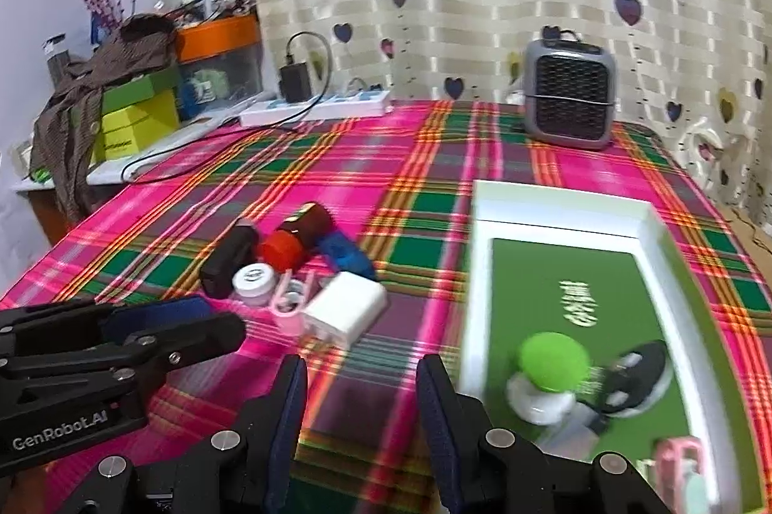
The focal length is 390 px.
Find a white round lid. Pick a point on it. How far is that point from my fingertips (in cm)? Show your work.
Where the fingertips would meet: at (361, 375), depth ≈ 12.9 cm
White round lid: at (257, 279), depth ≈ 24.4 cm
Forward = object depth - fingertip depth = 24.4 - 12.9 = 11.5 cm
Right of the fingertips ≈ -6.6 cm
Down from the fingertips ≈ -3.0 cm
Straight-line distance = √(forward² + right² + down²) = √(11.5² + (-6.6)² + (-3.0)²) = 13.6 cm
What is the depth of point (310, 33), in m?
0.707
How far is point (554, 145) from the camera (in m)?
0.416
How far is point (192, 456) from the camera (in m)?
0.070
